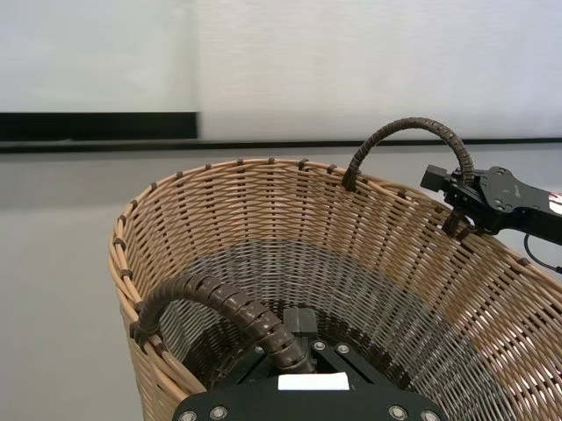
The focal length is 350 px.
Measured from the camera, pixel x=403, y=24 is 62.0 centimeters away.
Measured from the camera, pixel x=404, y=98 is 73.0 centimeters away.
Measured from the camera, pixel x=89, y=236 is 48.6 centimeters away.
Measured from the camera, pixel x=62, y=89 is 47.2 centimeters away.
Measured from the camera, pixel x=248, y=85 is 49.9 centimeters away.
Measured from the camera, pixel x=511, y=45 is 74.0 centimeters away.
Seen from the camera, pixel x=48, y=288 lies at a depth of 48.8 centimeters.
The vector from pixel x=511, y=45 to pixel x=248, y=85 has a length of 62.5 centimeters.
